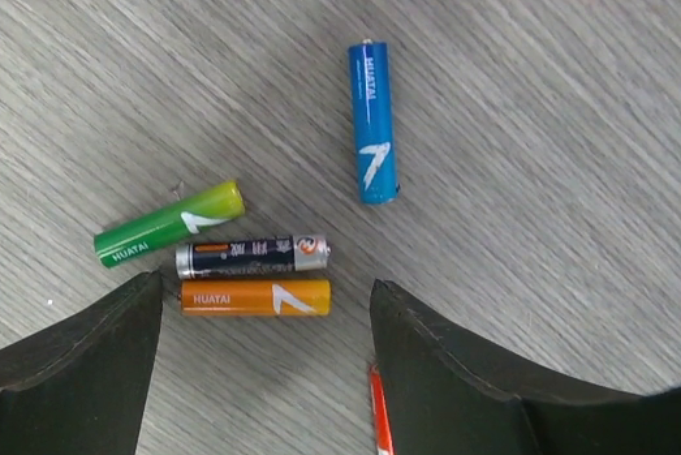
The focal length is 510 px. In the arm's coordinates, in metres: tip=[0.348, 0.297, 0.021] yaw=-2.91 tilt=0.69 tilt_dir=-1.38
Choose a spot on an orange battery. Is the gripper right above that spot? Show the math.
Orange battery: at (201, 296)
Where the gripper would land: (264, 285)
Error right in the image ≈ -0.018 m
Error up in the image ≈ -0.002 m
Image right, in the arm's axes = (cos(yaw), sin(yaw)) = (cos(-2.91), sin(-2.91)) = (-0.973, -0.230)
Image up, in the arm's axes = (-sin(yaw), cos(yaw)) = (0.230, -0.973)
Move = error right × image right + error up × image up = -0.018 × (-0.973, -0.230) + (-0.002) × (0.230, -0.973) = (0.017, 0.006) m
New position = tip + move = (0.348, 0.297) + (0.017, 0.006) = (0.365, 0.303) m
Distance to move = √(0.017² + 0.006²) = 0.018 m
Lined up (within 0.02 m)? 0.018 < 0.02, so yes
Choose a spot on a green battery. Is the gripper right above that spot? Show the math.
Green battery: at (218, 205)
Where the gripper would land: (264, 285)
Error right in the image ≈ -0.013 m
Error up in the image ≈ 0.025 m
Image right, in the arm's axes = (cos(yaw), sin(yaw)) = (cos(-2.91), sin(-2.91)) = (-0.973, -0.230)
Image up, in the arm's axes = (-sin(yaw), cos(yaw)) = (0.230, -0.973)
Move = error right × image right + error up × image up = -0.013 × (-0.973, -0.230) + 0.025 × (0.230, -0.973) = (0.018, -0.021) m
New position = tip + move = (0.348, 0.297) + (0.018, -0.021) = (0.366, 0.276) m
Distance to move = √(0.018² + (-0.021)²) = 0.028 m
Lined up (within 0.02 m)? 0.028 ≥ 0.02, so no
